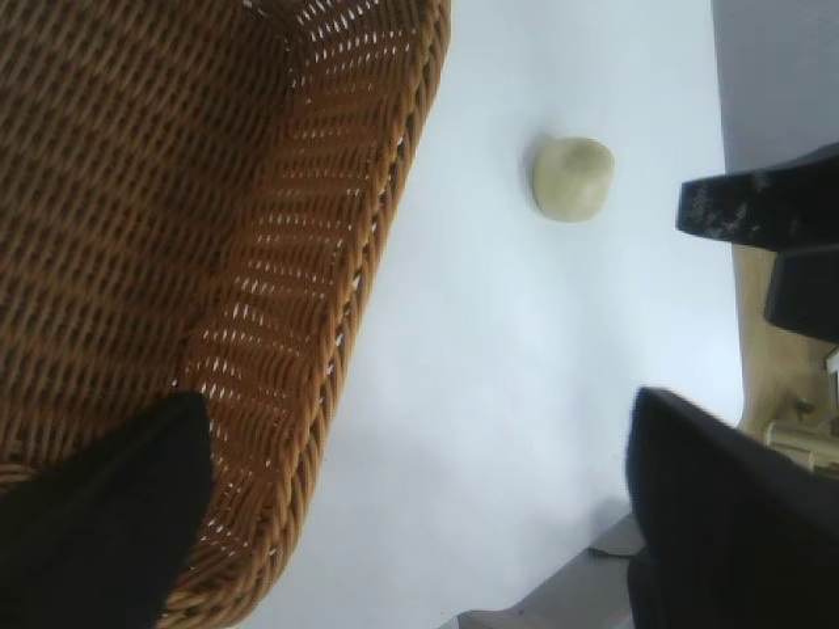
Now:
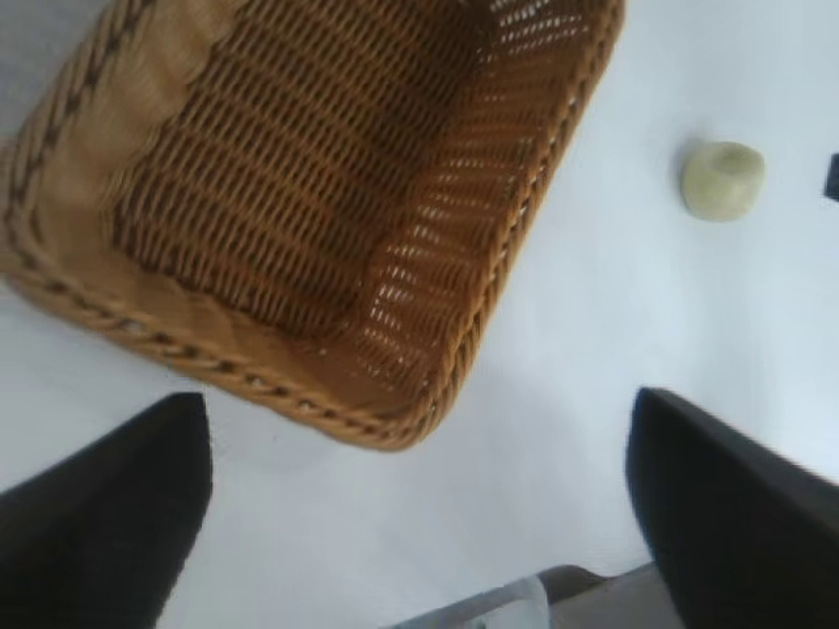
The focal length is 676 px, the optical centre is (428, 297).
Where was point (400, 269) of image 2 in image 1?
[221, 360]
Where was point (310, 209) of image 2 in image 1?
[90, 307]
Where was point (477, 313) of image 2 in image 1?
[315, 420]
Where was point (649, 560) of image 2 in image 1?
[545, 578]
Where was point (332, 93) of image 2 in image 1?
[101, 153]
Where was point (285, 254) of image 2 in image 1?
[63, 373]
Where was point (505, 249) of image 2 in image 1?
[340, 334]
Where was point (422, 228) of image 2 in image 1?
[243, 307]
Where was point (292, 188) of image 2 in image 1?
[61, 285]
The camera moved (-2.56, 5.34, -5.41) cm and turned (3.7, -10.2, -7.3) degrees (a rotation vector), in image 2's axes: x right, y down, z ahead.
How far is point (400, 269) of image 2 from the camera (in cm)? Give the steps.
Match in image 1: (221, 360)
Lens distortion: small
With the camera's turn undone = (221, 360) rotated by (-3.7, 10.2, 7.3) degrees = (337, 383)
Parallax in y = 383 - 269 = 114 px
Pixels from centre = 383 - 297 = 86 px
Depth = (focal length * move down - pixels from centre * move ahead) / parallax = (676 * 5.34 - 86 * (-5.41)) / 114 = (3609.84 - (-465.26)) / 114 = 4075.1 / 114 = 35.7 cm
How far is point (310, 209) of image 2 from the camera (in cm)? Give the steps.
Match in image 1: (90, 307)
Lens distortion: small
With the camera's turn undone = (90, 307) rotated by (-3.7, 10.2, 7.3) degrees = (228, 316)
Parallax in y = 316 - 209 = 107 px
Pixels from centre = 316 - 297 = 19 px
Depth = (focal length * move down - pixels from centre * move ahead) / parallax = (676 * 5.34 - 19 * (-5.41)) / 107 = (3609.84 - (-102.79)) / 107 = 3712.63 / 107 = 34.7 cm
